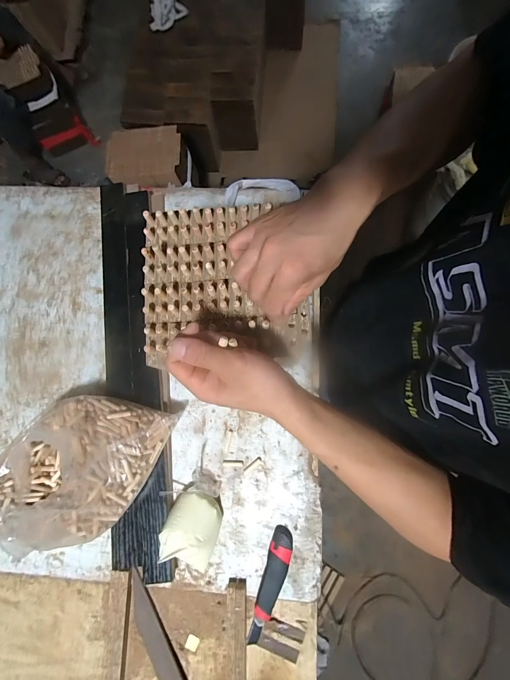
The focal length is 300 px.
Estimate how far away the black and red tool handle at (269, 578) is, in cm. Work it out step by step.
Edges: (286, 527), (256, 644)
Real size: about 21.3 cm
Apparent size = sqrt((286 - 256)^2 + (644 - 527)^2) = 121 px
Depth = focal length * real size / apparent size = 300 * 21.3 / 121 = 52.8 cm
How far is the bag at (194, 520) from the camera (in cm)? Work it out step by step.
Edges: (210, 471), (180, 561)
Real size: about 16.7 cm
Apparent size = sqrt((210 - 180)^2 + (561 - 471)^2) = 95 px
Depth = focal length * real size / apparent size = 300 * 16.7 / 95 = 52.7 cm
